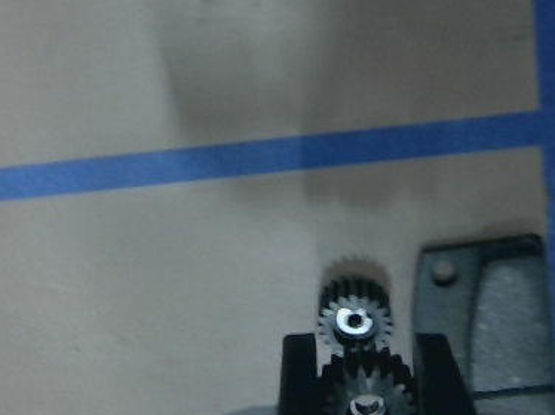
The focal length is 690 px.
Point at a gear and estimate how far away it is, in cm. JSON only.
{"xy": [368, 386], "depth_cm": 13.4}
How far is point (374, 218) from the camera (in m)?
0.194
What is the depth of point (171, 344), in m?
0.210
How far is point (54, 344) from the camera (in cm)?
21.1
